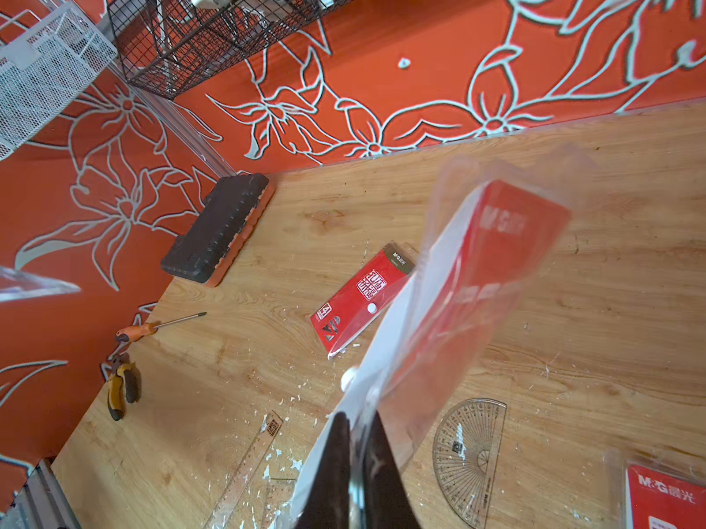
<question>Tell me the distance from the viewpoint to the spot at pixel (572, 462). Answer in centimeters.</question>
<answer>24.5 cm</answer>
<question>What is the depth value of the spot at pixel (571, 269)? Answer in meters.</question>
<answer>0.318 m</answer>
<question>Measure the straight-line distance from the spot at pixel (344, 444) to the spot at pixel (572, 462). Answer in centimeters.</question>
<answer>26.8 cm</answer>
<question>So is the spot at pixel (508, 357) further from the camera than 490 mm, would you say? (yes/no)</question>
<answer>no</answer>
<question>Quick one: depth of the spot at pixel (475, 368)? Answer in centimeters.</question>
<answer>31.6 cm</answer>
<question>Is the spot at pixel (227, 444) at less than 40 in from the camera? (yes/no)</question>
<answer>yes</answer>
